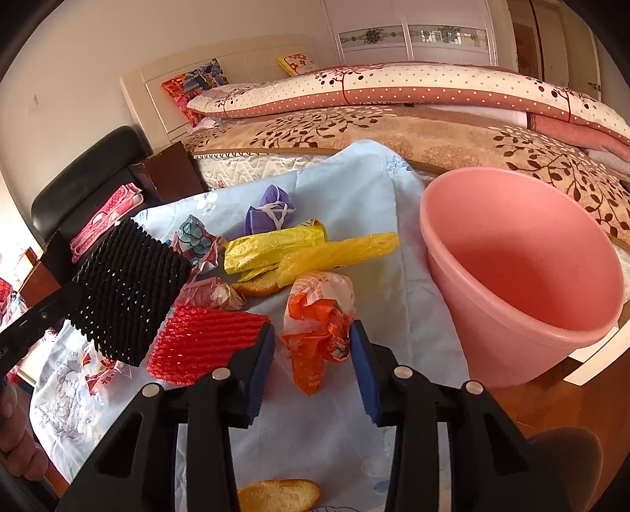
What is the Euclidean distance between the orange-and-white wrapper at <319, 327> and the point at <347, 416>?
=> 0.057 meters.
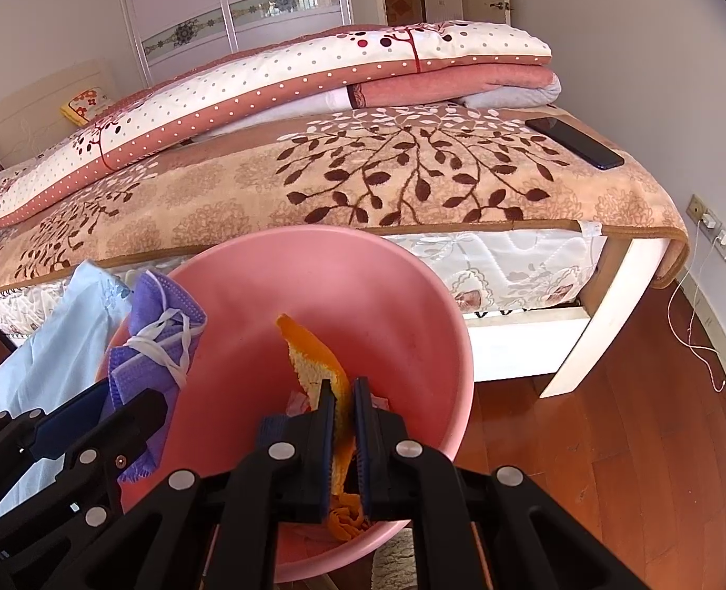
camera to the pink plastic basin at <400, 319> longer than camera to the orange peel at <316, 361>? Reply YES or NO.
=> YES.
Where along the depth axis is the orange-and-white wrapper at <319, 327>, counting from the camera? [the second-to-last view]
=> 0.117 meters.
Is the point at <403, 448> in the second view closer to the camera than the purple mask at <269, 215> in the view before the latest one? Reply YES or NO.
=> YES.
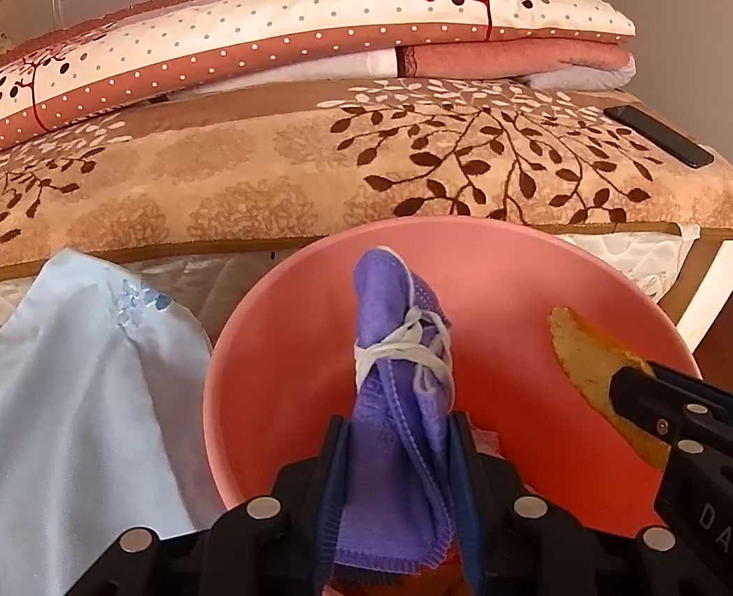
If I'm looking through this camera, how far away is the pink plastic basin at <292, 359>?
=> 0.229 meters.
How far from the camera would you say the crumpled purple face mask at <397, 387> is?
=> 0.115 meters.
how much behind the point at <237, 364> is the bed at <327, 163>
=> 0.174 meters.
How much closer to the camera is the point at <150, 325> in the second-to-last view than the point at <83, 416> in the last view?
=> 0.056 meters.
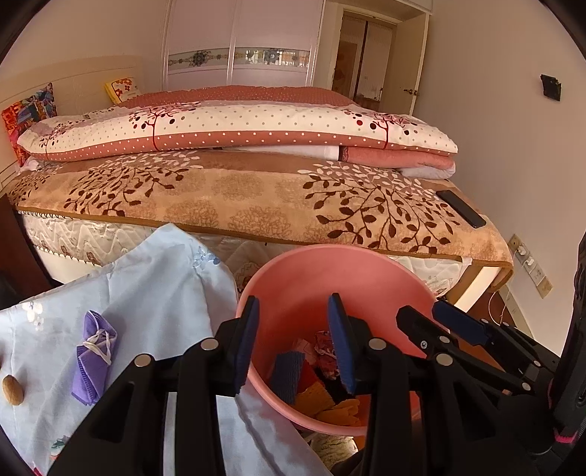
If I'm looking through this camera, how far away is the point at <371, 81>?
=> 2.661 meters.
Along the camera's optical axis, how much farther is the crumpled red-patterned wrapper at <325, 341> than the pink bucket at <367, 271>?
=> 0.054 meters.
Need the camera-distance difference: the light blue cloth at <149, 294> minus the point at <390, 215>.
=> -0.184 meters.
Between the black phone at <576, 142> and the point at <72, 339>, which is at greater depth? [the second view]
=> The black phone at <576, 142>.
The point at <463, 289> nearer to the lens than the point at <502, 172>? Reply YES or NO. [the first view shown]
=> YES.
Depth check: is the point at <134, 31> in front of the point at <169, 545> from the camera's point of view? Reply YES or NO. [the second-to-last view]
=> NO.
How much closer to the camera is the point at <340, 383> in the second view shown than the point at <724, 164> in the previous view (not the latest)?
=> 0.284 meters.
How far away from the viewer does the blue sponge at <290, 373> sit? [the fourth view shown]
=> 0.305 meters.
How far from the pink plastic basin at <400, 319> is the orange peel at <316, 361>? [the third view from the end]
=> 0.115 meters.
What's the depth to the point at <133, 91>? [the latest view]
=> 1.260 meters.
